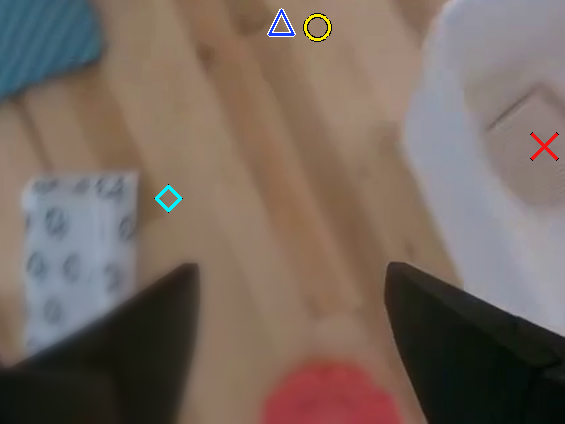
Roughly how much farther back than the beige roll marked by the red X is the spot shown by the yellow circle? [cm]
5.4 cm
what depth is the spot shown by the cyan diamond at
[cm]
41.0 cm
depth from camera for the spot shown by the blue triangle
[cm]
39.2 cm
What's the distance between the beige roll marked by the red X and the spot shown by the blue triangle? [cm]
23.9 cm
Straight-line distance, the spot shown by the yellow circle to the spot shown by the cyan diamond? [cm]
20.9 cm
